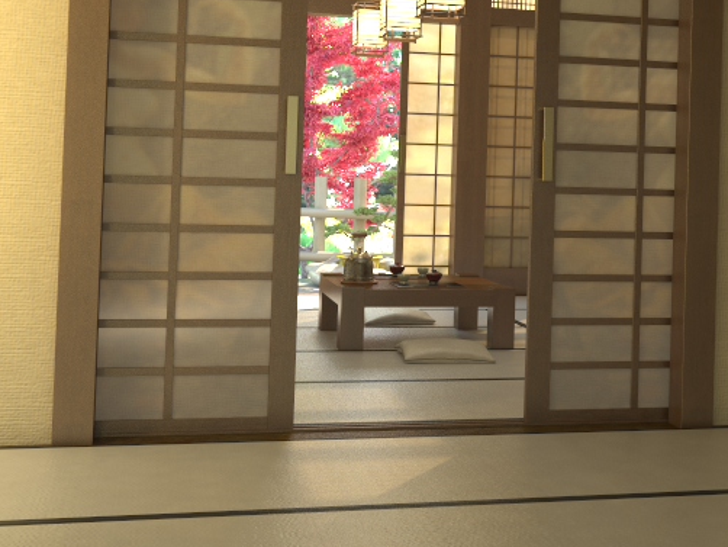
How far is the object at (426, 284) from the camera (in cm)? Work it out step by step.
Edge pixels: (381, 283), (462, 284)
Real span ≈ 46.8 cm
Span in the image = sqrt((462 - 381)^2 + (284 - 283)^2) = 81 px
Focal length ≈ 1290 px
Distance from the camera = focal length * real span / span in the image = 1290 * 46.8 / 81 = 745.3 cm
